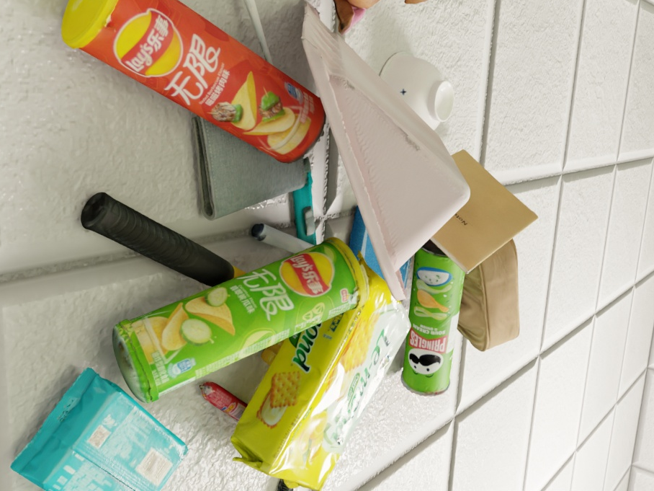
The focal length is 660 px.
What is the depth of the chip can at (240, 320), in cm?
57.6
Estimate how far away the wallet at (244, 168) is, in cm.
63.3
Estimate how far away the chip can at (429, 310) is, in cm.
90.2
